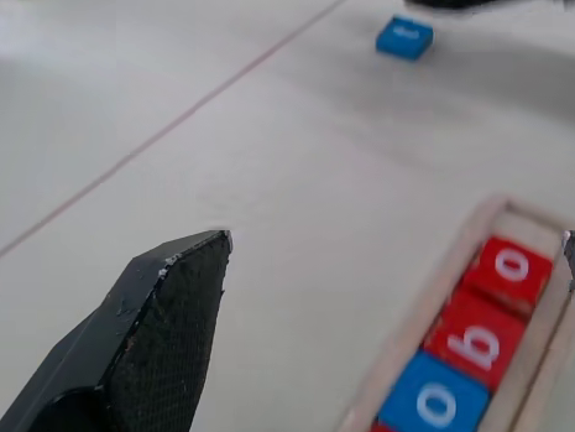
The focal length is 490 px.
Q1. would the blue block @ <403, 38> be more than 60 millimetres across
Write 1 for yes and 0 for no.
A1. 0

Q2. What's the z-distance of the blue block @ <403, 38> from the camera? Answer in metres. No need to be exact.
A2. That's 0.33 metres.

